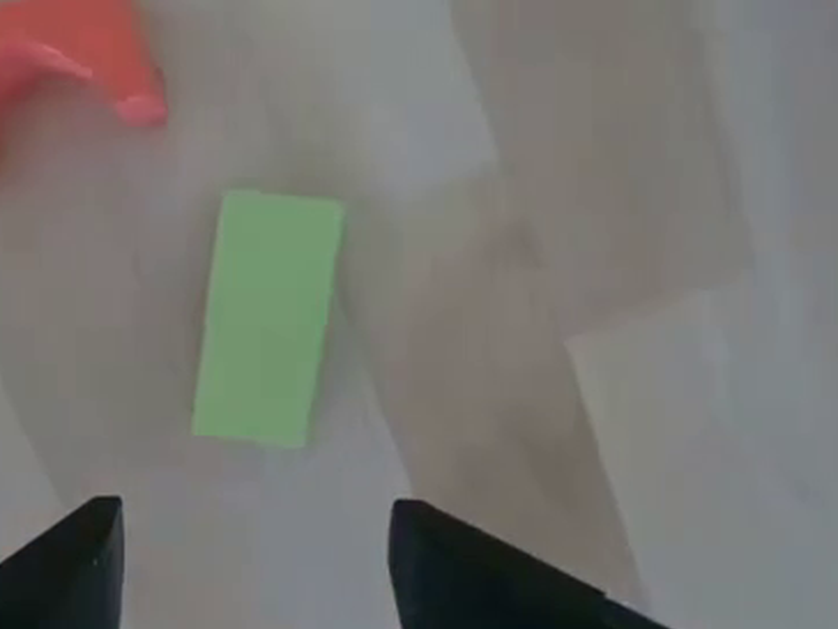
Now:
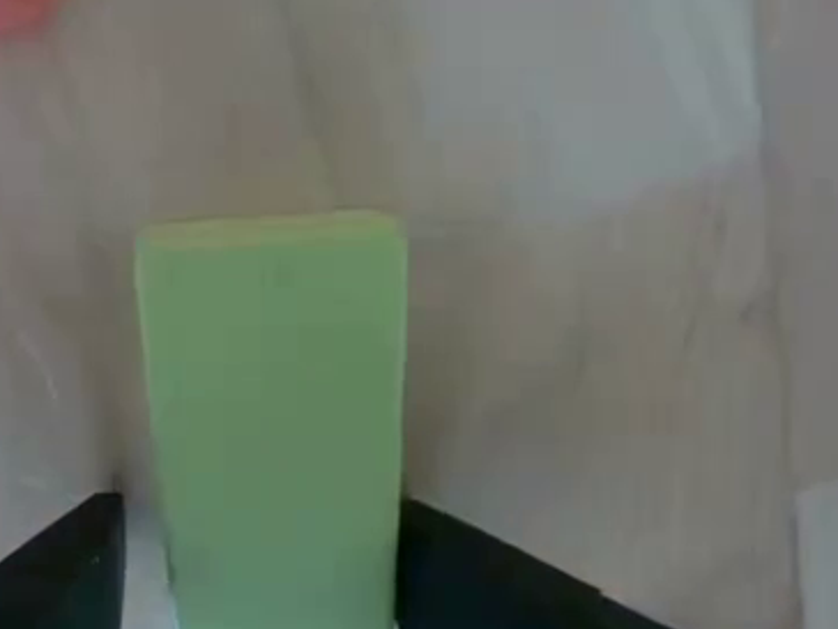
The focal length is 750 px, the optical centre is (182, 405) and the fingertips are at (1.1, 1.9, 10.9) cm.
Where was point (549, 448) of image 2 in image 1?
[420, 324]
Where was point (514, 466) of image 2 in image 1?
[403, 336]
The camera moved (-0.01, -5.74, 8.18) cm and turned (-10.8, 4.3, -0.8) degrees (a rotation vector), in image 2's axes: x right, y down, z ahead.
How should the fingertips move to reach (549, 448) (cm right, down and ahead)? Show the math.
Same point in image 1: (420, 324)
Lens distortion: small
With the camera's turn undone = (420, 324) rotated by (10.8, -4.3, 0.8) degrees = (369, 183)
Parallax in y = 183 - 448 = -265 px
Pixels from centre = 183 - 405 = -222 px
Depth = (focal length × move down - pixels from centre × move ahead) / parallax = (750 × (-5.74) - (-222) × 8.18) / (-265) = (-4305 - (-1815.96)) / (-265) = -2489.04 / (-265) = 9.4 cm
Right of the camera = (x - centre x) × depth / focal length = (549 - 182) × 9.4 / 750 = 4.6 cm
Down from the camera = (y - centre y) × depth / focal length = (448 - 405) × 9.4 / 750 = 0.5 cm
Offset = (right, down, depth) - fingertips = (4.6, 0.5, 9.4) - (1.1, 1.9, 10.9) = (3.5, -1.4, -1.5) cm
Is that point where the fingertips would close? maybe
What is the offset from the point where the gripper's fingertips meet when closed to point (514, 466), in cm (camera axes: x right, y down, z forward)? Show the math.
Same point in image 1: (403, 336)
Lens distortion: small
With the camera's turn undone = (403, 336) rotated by (10.8, -4.3, 0.8) degrees = (351, 195)
Parallax in y = 195 - 466 = -271 px
Pixels from centre = 195 - 405 = -210 px
Depth = (focal length × move down - pixels from centre × move ahead) / parallax = (750 × (-5.74) - (-210) × 8.18) / (-271) = (-4305 - (-1717.8)) / (-271) = -2587.2 / (-271) = 9.5 cm
Right of the camera = (x - centre x) × depth / focal length = (514 - 182) × 9.5 / 750 = 4.2 cm
Down from the camera = (y - centre y) × depth / focal length = (466 - 405) × 9.5 / 750 = 0.8 cm
Offset = (right, down, depth) - fingertips = (4.2, 0.8, 9.5) - (1.1, 1.9, 10.9) = (3.1, -1.1, -1.4) cm
Is that point where the fingertips would close? maybe
